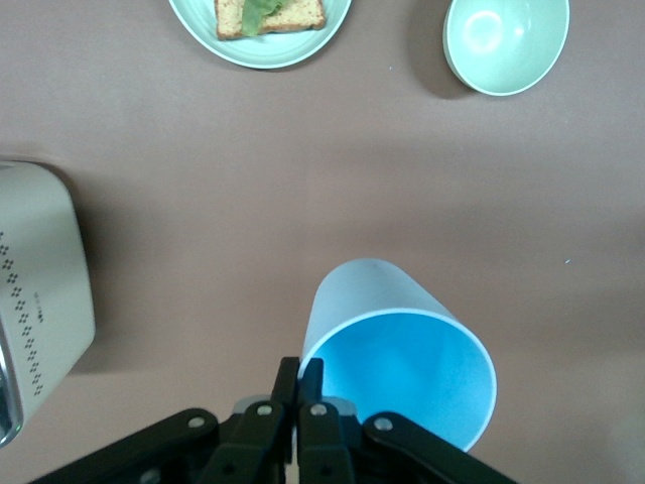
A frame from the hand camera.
1. Ranking the surface at (233, 464) and the surface at (566, 42) by distance from the camera, which comes out farther?
the surface at (566, 42)
2. What's the camera depth reading for the surface at (162, 446)? Answer in cm.
~9.8 cm
3. Report the depth value at the surface at (176, 147). Answer in cm.
~45.9 cm
4. Of the surface at (248, 242) and the surface at (610, 466), which lies nearer to the camera?
the surface at (248, 242)
5. Let me know the depth of the surface at (343, 163). Answer in cm.
~48.8 cm
